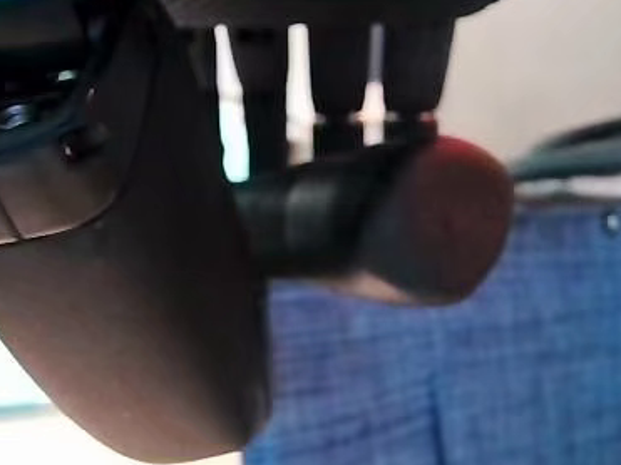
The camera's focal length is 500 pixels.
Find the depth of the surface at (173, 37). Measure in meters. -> 0.059
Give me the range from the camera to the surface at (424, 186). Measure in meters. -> 0.089
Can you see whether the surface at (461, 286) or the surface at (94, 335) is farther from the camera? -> surface at (461, 286)
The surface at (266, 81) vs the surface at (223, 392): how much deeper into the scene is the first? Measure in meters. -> 0.045
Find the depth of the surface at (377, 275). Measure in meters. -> 0.088
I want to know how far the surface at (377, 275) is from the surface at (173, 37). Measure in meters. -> 0.051
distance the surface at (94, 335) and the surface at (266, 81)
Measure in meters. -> 0.080
